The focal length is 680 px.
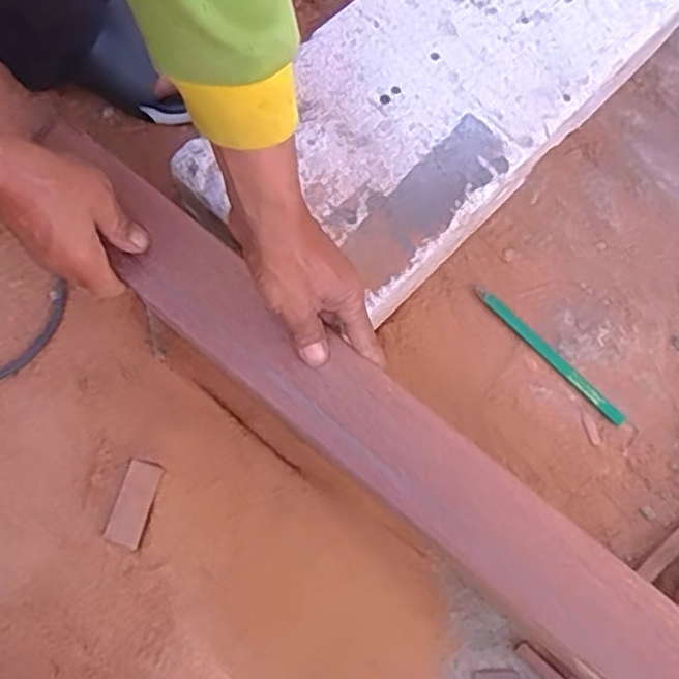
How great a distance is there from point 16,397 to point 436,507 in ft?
1.221

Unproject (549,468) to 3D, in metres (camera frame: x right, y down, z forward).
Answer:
(0.178, 0.109, 0.581)

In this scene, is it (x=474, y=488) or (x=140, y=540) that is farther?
(x=140, y=540)

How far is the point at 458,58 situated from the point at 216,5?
0.321 metres

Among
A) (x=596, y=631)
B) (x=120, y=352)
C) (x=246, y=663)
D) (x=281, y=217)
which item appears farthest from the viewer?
(x=120, y=352)

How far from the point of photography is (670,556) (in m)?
0.563

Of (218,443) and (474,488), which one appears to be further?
(218,443)

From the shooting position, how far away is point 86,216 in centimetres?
43.1

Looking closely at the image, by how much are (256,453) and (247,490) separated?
0.030 m

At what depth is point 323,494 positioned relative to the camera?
0.554 m

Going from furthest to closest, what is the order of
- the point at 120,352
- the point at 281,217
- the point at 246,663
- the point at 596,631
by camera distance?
1. the point at 120,352
2. the point at 246,663
3. the point at 596,631
4. the point at 281,217

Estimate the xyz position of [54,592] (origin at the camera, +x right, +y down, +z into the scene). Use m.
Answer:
(-0.225, 0.200, 0.540)

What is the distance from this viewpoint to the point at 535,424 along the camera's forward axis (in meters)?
0.591

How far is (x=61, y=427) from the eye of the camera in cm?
57.3

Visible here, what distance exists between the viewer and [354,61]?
1.815 feet

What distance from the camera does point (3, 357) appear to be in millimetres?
600

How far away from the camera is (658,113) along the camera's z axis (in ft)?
2.202

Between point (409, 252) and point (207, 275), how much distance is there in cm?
15.0

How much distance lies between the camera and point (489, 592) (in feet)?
1.775

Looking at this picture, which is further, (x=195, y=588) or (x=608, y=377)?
(x=608, y=377)

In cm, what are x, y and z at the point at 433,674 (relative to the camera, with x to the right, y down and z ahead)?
(7.3, 26.0, 53.2)

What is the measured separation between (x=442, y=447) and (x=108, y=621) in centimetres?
30.0

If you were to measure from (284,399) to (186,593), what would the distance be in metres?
0.191
